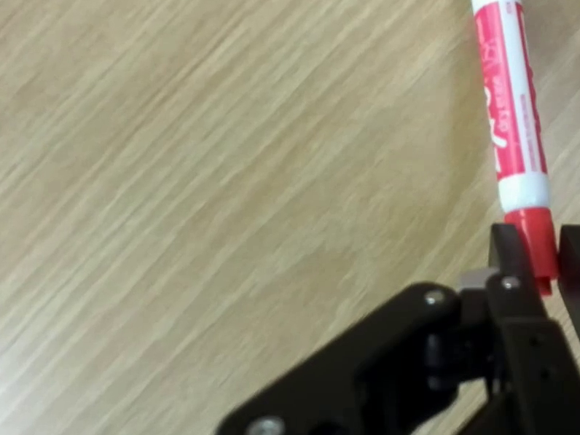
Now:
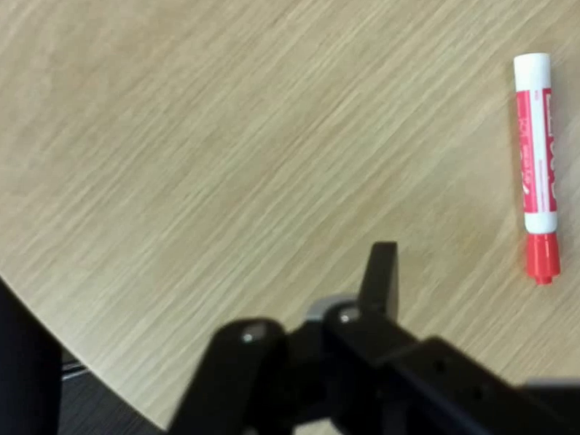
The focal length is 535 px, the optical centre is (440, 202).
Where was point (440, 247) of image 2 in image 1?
[366, 245]
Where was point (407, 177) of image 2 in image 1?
[319, 149]
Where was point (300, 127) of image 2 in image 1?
[162, 77]
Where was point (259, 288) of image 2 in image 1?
[109, 305]
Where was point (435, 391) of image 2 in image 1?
on the gripper
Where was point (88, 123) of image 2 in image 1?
out of view
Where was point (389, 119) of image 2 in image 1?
[291, 67]
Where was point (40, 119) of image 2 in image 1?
out of view
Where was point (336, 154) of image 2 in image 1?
[216, 115]
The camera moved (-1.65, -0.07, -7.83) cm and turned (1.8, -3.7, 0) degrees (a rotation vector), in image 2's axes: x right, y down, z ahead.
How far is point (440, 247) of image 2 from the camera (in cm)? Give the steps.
In image 1: (366, 245)
Lens distortion: small
With the camera's turn undone = (366, 245) rotated by (-1.8, 3.7, 0) degrees = (401, 262)
Parallax in x = 401 − 440 = -39 px
Pixels from centre = 401 − 440 = -39 px
Depth = (focal length × move right − pixels from centre × move ahead) ÷ parallax = (535 × (-1.65) − (-39) × (-7.83)) ÷ (-39) = (-882.75 − 305.37) ÷ (-39) = -1188.12 ÷ (-39) = 30.5 cm
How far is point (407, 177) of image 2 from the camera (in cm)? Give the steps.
In image 1: (319, 149)
Lens distortion: small
With the camera's turn undone = (319, 149) rotated by (-1.8, 3.7, 0) degrees = (355, 166)
Parallax in x = 355 − 407 = -52 px
Pixels from centre = 355 − 440 = -85 px
Depth = (focal length × move right − pixels from centre × move ahead) ÷ parallax = (535 × (-1.65) − (-85) × (-7.83)) ÷ (-52) = (-882.75 − 665.55) ÷ (-52) = -1548.3 ÷ (-52) = 29.8 cm
